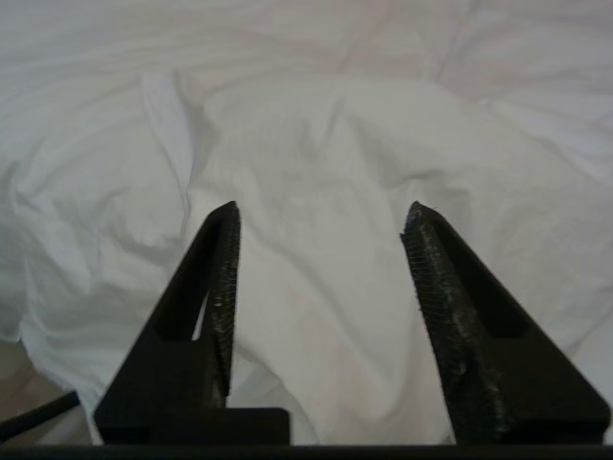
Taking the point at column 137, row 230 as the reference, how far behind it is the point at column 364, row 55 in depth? 23.2 centimetres
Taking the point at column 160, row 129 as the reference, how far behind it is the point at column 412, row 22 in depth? 28.5 centimetres
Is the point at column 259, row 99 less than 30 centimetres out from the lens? No
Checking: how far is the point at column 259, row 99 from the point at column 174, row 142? 13.2 centimetres
